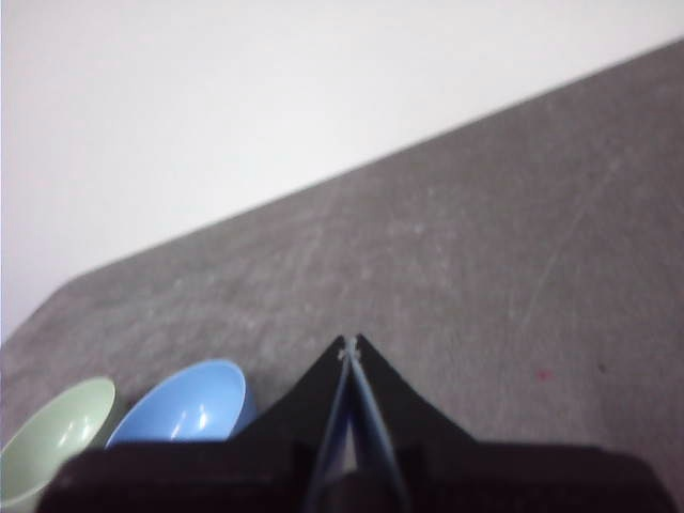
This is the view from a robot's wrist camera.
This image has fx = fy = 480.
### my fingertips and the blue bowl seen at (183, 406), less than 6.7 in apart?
No.

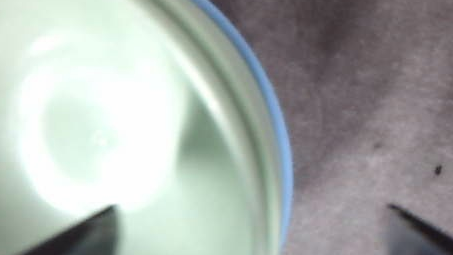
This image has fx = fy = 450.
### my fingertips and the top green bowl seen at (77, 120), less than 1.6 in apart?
No.

